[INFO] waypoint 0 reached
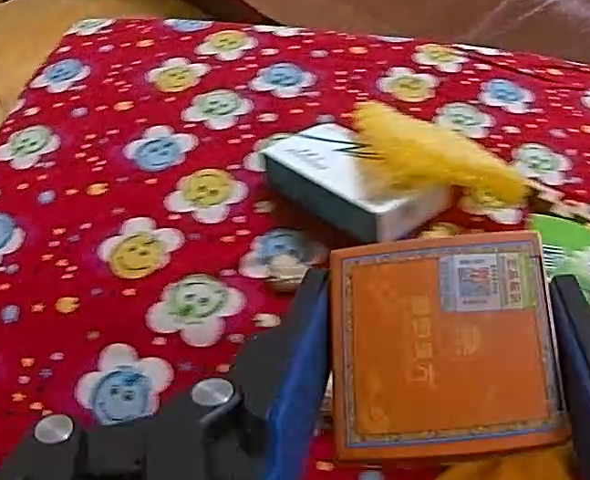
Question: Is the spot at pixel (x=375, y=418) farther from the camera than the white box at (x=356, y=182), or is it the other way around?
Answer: the white box at (x=356, y=182)

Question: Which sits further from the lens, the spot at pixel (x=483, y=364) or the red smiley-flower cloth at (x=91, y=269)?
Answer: the red smiley-flower cloth at (x=91, y=269)

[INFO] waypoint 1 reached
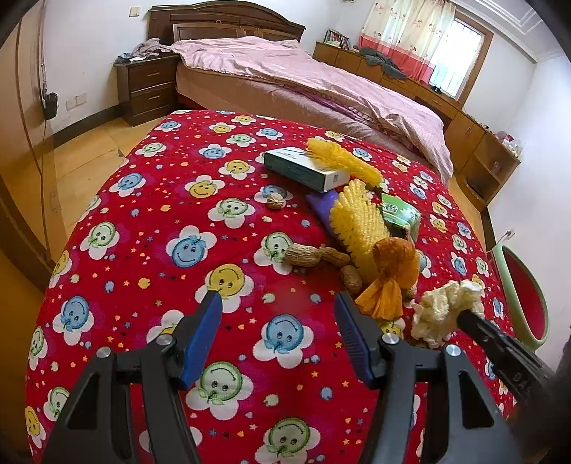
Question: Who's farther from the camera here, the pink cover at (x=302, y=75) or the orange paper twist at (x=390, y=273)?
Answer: the pink cover

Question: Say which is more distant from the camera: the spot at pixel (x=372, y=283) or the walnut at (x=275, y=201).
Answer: the walnut at (x=275, y=201)

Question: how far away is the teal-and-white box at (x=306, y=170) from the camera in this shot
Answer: ~21.8 cm

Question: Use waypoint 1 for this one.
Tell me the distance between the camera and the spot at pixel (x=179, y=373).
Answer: ~5.9 cm

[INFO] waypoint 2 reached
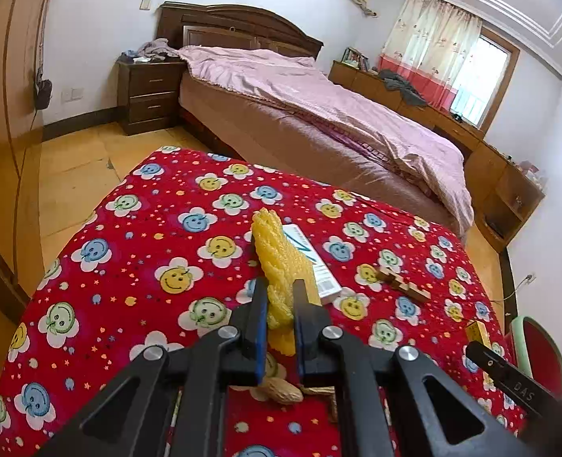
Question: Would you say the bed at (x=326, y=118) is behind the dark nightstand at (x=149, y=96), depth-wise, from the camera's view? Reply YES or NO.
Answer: NO

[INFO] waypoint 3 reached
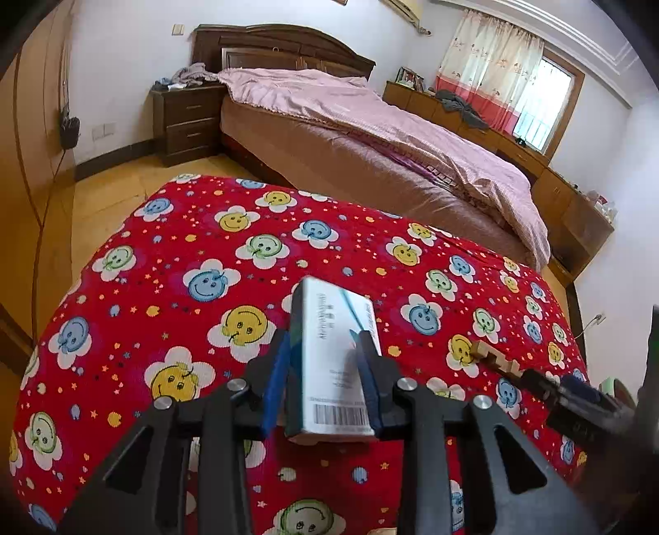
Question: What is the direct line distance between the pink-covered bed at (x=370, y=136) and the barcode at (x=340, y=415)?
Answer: ~97.8 cm

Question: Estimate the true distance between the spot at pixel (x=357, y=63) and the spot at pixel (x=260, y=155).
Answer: ~198.9 cm

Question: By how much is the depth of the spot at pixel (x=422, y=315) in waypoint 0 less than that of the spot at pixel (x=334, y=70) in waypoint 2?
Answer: 290.8 cm

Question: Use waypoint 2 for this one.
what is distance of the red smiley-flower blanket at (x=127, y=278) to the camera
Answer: ~17.2 cm

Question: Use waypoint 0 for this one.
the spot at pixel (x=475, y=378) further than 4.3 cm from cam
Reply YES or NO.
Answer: YES

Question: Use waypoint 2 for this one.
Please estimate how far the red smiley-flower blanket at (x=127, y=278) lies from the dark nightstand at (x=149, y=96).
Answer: ~163.0 cm

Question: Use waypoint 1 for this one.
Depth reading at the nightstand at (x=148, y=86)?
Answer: ~114.4 cm

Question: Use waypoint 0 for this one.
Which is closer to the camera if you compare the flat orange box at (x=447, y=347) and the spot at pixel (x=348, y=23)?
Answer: the flat orange box at (x=447, y=347)

